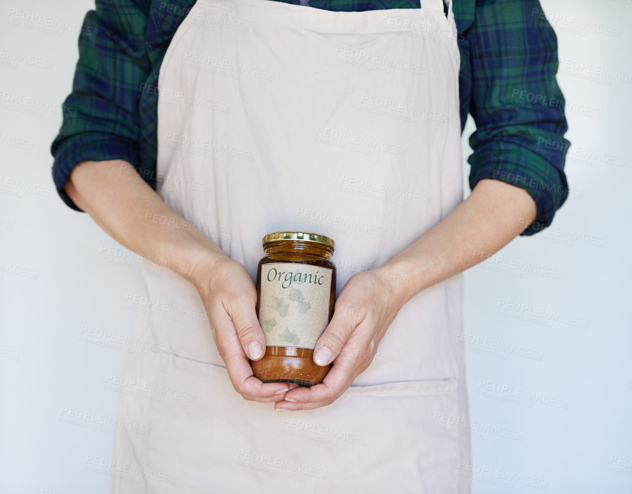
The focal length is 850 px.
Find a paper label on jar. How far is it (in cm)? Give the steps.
Pixel: (294, 303)
Edges: (290, 346), (298, 264)
Apparent size = √((298 - 290)² + (346 - 264)²) = 82 px
Physical size ≈ 7.5 cm
Depth = focal length · physical size / apparent size = 850 · 7.5 / 82 = 77.7 cm
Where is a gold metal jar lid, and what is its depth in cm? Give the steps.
Pixel: (299, 238)
Edges: (264, 236), (333, 239)
Apparent size = √((333 - 264)² + (239 - 236)²) = 69 px
Physical size ≈ 6.4 cm
Depth = focal length · physical size / apparent size = 850 · 6.4 / 69 = 78.8 cm
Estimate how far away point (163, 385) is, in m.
0.913
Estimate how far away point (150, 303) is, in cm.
95.9
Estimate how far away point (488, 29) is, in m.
0.995
